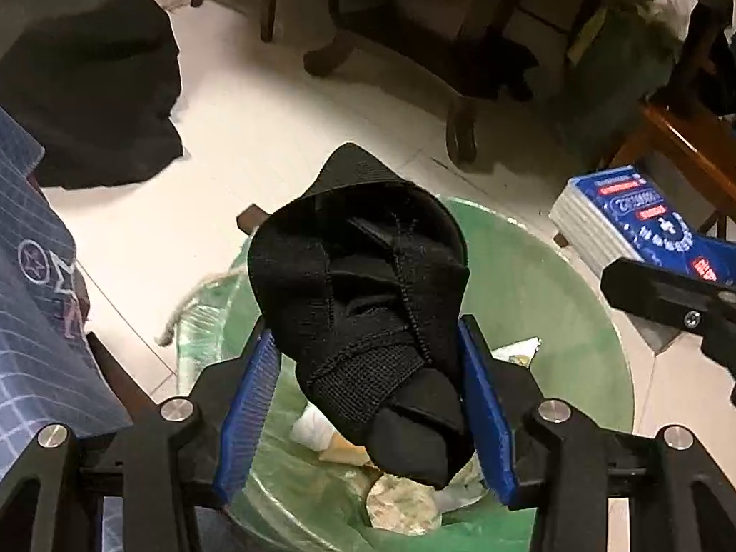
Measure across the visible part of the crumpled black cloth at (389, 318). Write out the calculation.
True span ≈ 5.5 cm
Endpoints: (308, 399), (465, 243)
Span in the image = √((465 - 308)² + (399 - 243)²) = 221 px
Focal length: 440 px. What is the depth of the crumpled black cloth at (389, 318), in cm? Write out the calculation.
Distance from the camera = focal length × true span / span in the image = 440 × 5.5 / 221 = 11.0 cm
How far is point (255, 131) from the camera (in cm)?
104.6
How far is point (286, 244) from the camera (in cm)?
10.4
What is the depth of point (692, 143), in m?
0.660
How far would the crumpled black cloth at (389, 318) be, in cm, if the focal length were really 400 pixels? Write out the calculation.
Distance from the camera = focal length × true span / span in the image = 400 × 5.5 / 221 = 10.0 cm
